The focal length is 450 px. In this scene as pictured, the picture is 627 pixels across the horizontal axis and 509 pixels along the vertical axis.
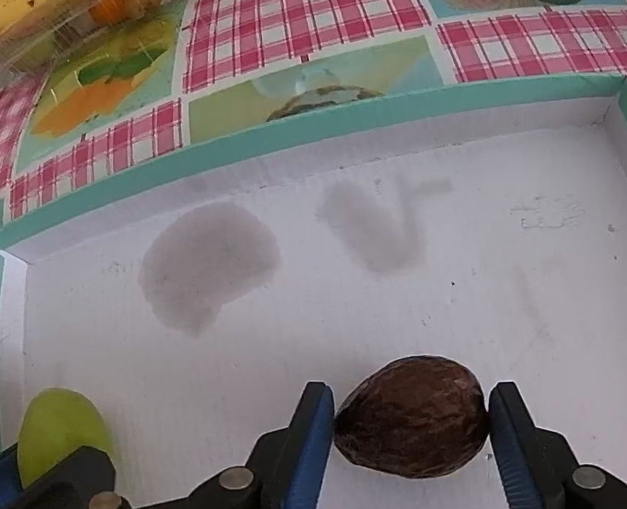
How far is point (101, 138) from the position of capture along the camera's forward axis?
205mm

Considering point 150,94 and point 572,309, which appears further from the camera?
point 150,94

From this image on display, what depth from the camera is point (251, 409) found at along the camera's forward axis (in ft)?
0.47

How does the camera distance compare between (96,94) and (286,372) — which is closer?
(286,372)

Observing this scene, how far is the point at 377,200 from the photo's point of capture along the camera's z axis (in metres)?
0.16

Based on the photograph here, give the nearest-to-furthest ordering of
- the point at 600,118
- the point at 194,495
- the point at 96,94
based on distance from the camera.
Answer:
the point at 194,495 → the point at 600,118 → the point at 96,94

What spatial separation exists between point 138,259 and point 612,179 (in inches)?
7.61

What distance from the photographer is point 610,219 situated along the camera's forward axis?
138 millimetres

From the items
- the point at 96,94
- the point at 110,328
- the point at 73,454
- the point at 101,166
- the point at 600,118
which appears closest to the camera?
the point at 73,454

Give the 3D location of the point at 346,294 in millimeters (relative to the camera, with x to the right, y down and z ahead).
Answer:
(11, 13, 152)

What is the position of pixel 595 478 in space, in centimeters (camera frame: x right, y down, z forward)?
(5.1, 4.2, 6.4)

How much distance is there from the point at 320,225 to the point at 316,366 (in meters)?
0.05

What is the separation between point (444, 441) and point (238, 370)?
0.08 metres

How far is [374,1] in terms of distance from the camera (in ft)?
0.65

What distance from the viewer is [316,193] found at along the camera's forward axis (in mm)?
168

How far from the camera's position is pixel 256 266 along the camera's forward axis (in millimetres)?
163

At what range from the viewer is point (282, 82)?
189 mm

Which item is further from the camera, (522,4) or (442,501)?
(522,4)

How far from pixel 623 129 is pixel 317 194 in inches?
4.89

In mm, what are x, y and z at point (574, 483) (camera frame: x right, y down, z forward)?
(46, 43, 64)

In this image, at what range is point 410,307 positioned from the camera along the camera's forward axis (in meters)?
0.14

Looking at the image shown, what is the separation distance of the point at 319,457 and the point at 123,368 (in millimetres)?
101

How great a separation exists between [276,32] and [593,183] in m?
0.16
